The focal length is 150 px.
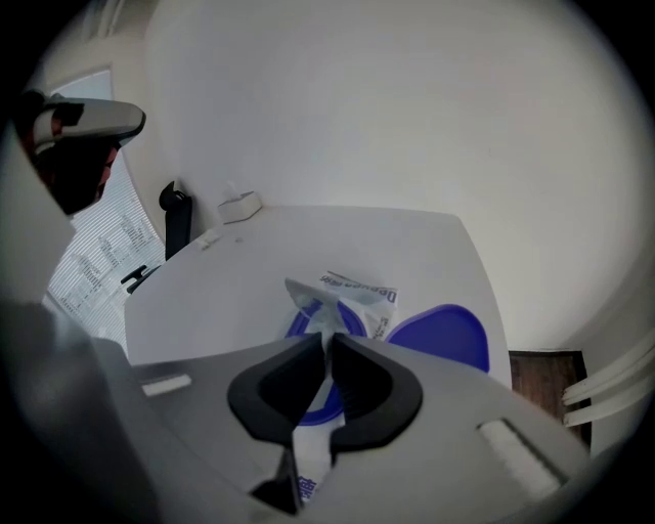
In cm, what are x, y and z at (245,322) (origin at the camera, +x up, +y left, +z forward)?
(-8.0, 10.6, 17.1)

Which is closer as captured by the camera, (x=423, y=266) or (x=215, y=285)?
(x=423, y=266)

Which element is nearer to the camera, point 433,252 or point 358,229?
point 433,252

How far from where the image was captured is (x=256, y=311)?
18.3 centimetres

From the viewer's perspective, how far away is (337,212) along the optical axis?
38.3 centimetres

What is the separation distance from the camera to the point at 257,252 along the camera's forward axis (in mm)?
294

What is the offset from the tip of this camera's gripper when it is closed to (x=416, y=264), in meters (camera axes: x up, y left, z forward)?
(0.045, -0.130, 0.098)

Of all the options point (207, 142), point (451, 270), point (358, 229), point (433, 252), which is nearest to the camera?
point (451, 270)

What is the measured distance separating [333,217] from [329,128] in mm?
219

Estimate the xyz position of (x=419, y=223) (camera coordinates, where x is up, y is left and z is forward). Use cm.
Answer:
(7.3, -18.4, 29.0)

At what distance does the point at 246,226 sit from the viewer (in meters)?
0.418

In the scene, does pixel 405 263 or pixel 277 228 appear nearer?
pixel 405 263

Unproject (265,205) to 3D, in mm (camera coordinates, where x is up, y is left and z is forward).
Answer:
(201, 241, 537)

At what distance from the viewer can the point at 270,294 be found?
0.203 m

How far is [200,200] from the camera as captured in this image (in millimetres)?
728

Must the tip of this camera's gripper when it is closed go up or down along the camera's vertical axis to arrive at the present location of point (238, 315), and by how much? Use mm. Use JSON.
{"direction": "down", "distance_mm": 22}

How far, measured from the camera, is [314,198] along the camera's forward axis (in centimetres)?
44.4

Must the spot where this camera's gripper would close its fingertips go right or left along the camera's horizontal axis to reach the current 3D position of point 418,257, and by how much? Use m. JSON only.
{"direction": "right", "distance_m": 0.140}

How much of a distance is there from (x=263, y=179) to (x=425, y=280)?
54.7 centimetres

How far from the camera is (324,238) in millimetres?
292

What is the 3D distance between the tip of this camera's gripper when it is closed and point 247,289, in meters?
0.163

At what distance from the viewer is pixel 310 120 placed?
0.991ft

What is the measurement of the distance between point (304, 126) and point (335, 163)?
0.127 metres

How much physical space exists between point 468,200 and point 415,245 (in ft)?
0.680

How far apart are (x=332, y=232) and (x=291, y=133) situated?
1.001 ft

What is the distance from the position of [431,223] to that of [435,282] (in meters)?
0.169

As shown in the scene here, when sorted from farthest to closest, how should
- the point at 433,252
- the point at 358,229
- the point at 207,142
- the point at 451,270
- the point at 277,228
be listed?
the point at 207,142 > the point at 277,228 > the point at 358,229 > the point at 433,252 > the point at 451,270
